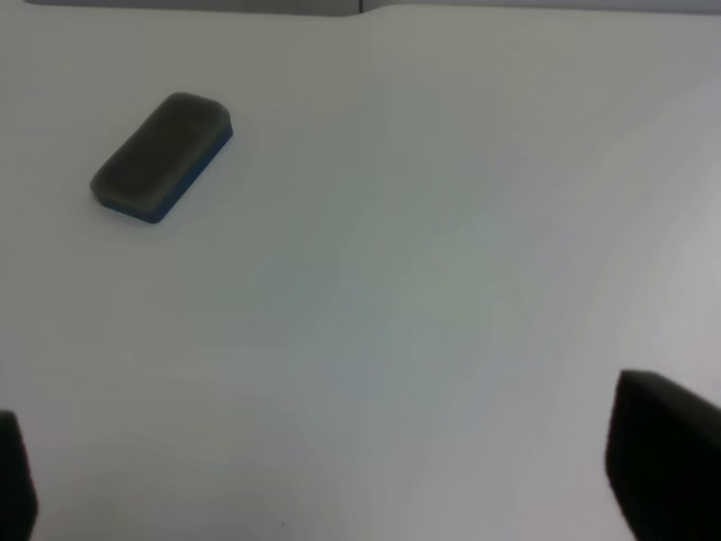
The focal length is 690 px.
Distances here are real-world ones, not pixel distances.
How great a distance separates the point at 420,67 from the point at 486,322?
0.246 m

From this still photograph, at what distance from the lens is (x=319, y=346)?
0.421 m

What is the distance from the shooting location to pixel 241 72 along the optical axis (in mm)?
570

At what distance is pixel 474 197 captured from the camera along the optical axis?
1.584ft

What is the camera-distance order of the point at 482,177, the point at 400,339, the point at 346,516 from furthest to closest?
the point at 482,177 → the point at 400,339 → the point at 346,516

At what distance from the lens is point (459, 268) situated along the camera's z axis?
449 mm

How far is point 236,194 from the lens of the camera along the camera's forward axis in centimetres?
49.4

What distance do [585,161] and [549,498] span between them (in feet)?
0.813

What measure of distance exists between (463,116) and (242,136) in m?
0.169

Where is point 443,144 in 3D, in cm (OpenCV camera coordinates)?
(5.6, -10.4, 51.3)

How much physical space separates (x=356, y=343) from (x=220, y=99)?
0.251 metres

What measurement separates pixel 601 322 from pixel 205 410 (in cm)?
24.1

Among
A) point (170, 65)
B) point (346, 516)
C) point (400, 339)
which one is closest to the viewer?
point (346, 516)

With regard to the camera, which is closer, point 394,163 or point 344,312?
point 344,312

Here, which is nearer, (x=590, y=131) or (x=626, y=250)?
(x=626, y=250)

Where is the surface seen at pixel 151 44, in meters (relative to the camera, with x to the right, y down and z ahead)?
(-0.184, -0.205, 0.595)

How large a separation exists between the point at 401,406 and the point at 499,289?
0.102 metres

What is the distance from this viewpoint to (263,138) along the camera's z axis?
20.71 inches

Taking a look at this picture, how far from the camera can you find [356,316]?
1.416 feet

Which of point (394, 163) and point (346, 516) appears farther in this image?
point (394, 163)

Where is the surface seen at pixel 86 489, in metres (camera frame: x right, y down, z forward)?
(-0.152, 0.111, 0.377)

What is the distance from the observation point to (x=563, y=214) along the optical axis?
0.471 meters

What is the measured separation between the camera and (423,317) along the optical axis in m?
0.429
